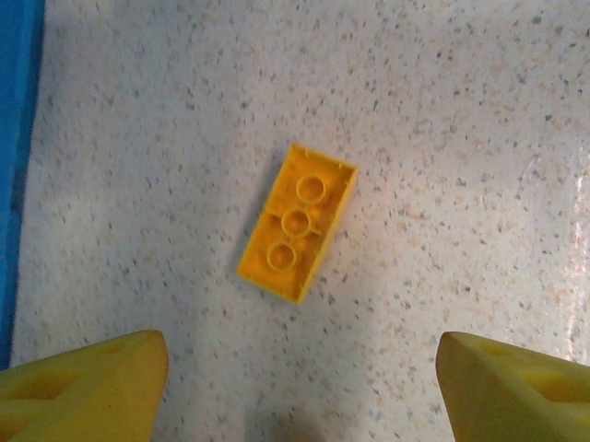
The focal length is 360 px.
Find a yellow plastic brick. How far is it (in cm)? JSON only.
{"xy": [314, 184], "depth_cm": 15.8}
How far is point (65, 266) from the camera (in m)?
0.21
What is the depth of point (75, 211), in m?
0.21
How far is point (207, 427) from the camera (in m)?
0.18
